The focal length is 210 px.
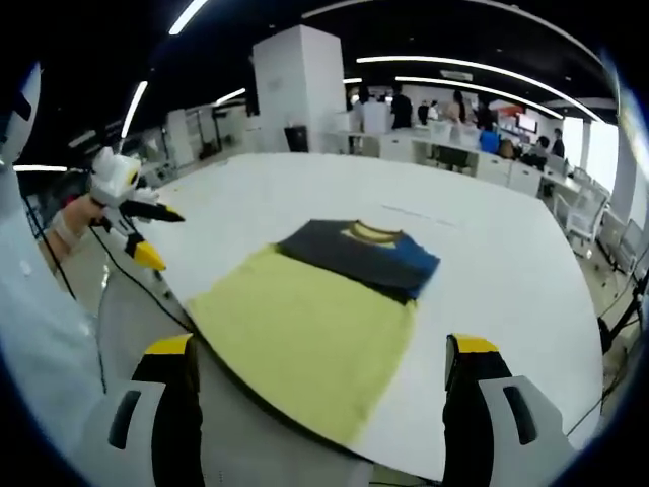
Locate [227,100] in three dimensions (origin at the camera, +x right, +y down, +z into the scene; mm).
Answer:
(-2606, -4020, 4655)

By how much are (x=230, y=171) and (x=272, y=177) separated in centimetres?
46.3

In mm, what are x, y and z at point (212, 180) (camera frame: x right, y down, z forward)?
(-669, -396, 1174)

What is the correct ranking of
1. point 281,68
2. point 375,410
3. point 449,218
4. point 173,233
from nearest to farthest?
point 375,410, point 449,218, point 173,233, point 281,68

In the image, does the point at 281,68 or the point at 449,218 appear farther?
the point at 281,68

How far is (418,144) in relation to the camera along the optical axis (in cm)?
226.1

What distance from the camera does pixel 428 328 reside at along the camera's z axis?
0.282 m

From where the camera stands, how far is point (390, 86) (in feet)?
15.160

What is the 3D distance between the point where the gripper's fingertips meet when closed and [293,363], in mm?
179

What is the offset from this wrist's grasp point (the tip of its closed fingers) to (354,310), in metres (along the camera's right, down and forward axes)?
(0.043, 0.051, 0.202)

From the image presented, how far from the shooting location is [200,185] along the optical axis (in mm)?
1122

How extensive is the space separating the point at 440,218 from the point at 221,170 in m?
1.408

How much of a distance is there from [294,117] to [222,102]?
3.746 m

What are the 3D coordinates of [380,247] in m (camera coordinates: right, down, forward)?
(0.132, 0.007, 0.460)

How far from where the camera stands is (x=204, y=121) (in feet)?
15.419

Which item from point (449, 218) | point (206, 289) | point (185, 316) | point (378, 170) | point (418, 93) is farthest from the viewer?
point (418, 93)

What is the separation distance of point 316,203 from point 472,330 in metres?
0.563

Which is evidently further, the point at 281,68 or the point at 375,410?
the point at 281,68

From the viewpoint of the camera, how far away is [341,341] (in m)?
0.286

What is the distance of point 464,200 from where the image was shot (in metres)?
0.644

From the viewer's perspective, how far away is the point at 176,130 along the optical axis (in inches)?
167.87

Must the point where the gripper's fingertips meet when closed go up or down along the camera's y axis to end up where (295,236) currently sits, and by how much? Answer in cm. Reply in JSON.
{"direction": "up", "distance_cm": 7.3}

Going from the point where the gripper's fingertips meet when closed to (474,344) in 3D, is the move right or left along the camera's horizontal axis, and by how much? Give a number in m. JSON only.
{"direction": "right", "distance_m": 0.065}

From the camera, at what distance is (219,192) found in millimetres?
927

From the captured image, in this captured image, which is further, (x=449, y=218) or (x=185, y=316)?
(x=449, y=218)

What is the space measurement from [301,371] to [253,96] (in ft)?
12.932

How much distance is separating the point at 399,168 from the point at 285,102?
2550mm
